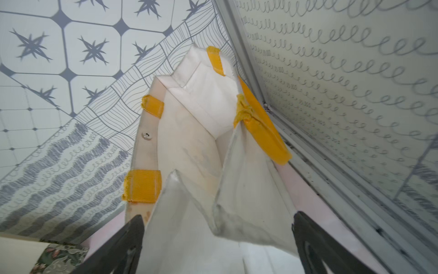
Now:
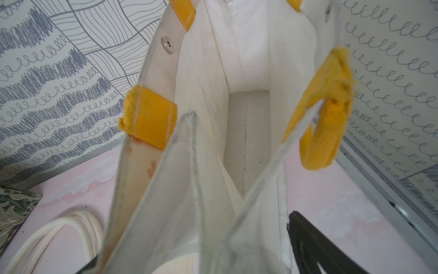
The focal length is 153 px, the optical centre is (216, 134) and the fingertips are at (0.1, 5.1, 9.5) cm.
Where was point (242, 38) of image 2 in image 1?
[203, 101]
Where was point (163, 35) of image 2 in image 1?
[142, 131]
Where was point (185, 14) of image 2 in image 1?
[156, 108]
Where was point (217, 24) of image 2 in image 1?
[184, 100]
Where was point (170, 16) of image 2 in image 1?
[145, 116]
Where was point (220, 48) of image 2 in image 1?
[194, 114]
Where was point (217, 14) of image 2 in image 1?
[181, 95]
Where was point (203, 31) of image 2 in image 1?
[173, 111]
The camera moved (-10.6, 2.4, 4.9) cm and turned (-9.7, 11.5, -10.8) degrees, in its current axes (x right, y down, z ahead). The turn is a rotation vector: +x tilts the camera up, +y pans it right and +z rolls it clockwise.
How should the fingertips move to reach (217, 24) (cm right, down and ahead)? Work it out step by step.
In image 1: (184, 100)
Lens distortion: small
With the camera's turn undone = (184, 100) rotated by (9.7, -11.5, 10.8) degrees = (158, 59)
Parallax in x = 158 - 217 = -59 px
Pixels from centre = 158 - 216 = -58 px
Depth = (focal length * move right - pixels from centre * move ahead) / parallax = (153 * (-10.6) - (-58) * 4.9) / (-59) = (-1621.8 - (-284.2)) / (-59) = -1337.6 / (-59) = 22.7 cm
Right of the camera ≈ 0.1 cm
Down from the camera ≈ -15.2 cm
Offset = (right, down, depth) - fingertips = (0.1, -15.2, 22.7) - (0.1, 5.1, 9.5) = (0.0, -20.3, 13.2) cm
If I closed now, would that point be between the fingertips? no
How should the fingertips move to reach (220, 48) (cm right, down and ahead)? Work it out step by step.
In image 1: (194, 114)
Lens distortion: small
With the camera's turn undone = (194, 114) rotated by (9.7, -11.5, 10.8) degrees = (167, 78)
Parallax in x = 167 - 220 = -53 px
Pixels from centre = 167 - 216 = -49 px
Depth = (focal length * move right - pixels from centre * move ahead) / parallax = (153 * (-10.6) - (-49) * 4.9) / (-53) = (-1621.8 - (-240.1)) / (-53) = -1381.7 / (-53) = 26.1 cm
Right of the camera ≈ 0.7 cm
Down from the camera ≈ -13.5 cm
Offset = (right, down, depth) - fingertips = (0.7, -13.5, 26.1) - (0.1, 5.1, 9.5) = (0.6, -18.6, 16.6) cm
If I closed now, would that point be between the fingertips? no
